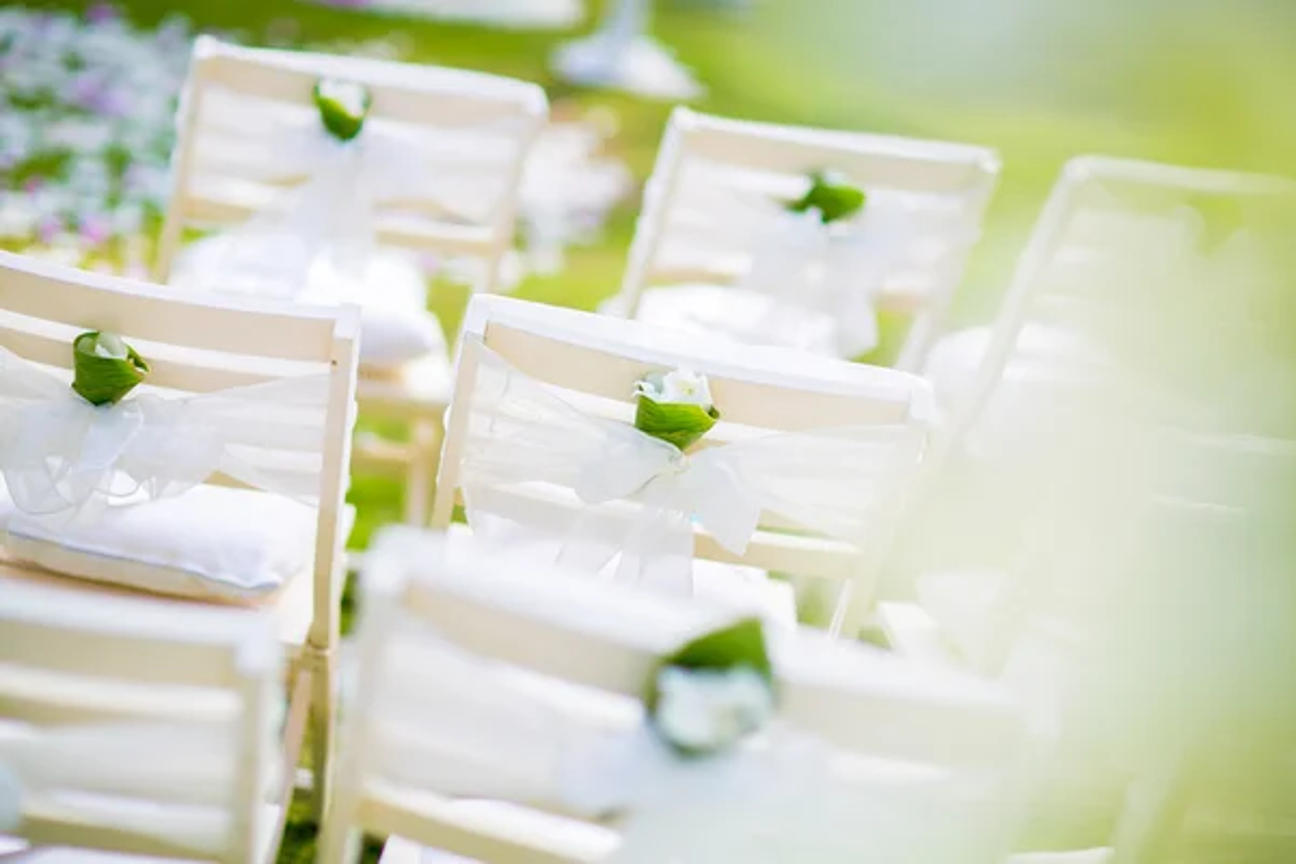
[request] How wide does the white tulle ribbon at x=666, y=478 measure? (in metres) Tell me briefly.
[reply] Around 0.13 m across.
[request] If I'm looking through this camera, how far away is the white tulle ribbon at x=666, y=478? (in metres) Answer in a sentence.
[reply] It's about 1.63 m away.
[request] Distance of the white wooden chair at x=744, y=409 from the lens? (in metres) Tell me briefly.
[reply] About 1.64 m.
